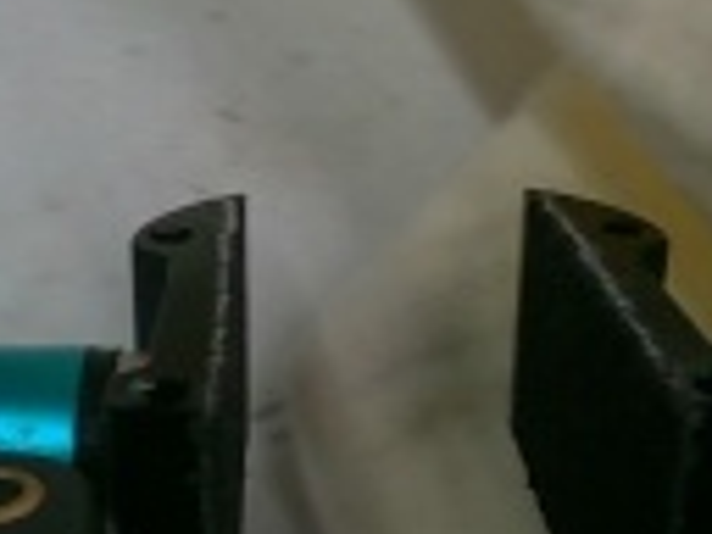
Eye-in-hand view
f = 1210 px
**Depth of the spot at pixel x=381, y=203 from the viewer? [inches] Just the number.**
5.2

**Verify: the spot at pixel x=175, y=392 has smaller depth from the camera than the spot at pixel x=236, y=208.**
yep

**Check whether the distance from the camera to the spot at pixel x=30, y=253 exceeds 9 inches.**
nope

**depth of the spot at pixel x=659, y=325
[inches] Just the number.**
3.1

